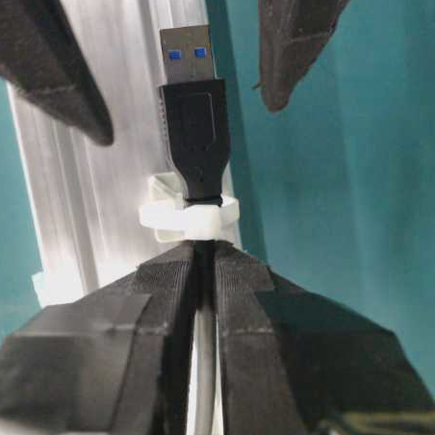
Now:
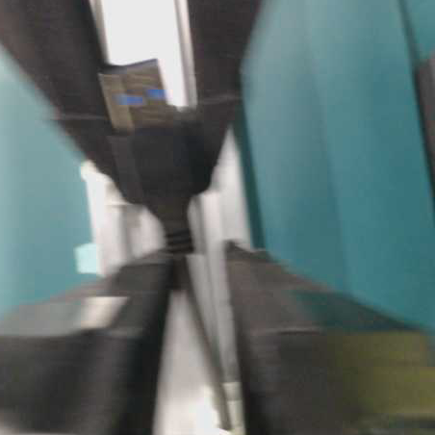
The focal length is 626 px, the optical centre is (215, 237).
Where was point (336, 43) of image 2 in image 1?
out of view
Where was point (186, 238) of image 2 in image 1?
moved
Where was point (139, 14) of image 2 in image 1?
out of view
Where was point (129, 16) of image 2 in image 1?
out of view
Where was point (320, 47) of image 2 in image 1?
out of view
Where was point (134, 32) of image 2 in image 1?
out of view
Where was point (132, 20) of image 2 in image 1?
out of view
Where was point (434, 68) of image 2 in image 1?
out of view
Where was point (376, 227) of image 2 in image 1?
out of view
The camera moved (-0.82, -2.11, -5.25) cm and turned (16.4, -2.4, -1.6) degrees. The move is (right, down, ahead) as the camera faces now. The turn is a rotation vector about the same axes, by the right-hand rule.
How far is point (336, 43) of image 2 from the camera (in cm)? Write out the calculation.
Match in image 1: out of view, so can't triangulate
Depth by eye ≈ 28.6 cm
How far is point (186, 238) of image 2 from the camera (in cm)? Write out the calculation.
Match in image 1: it moved, so can't triangulate
Depth by eye ≈ 15.9 cm
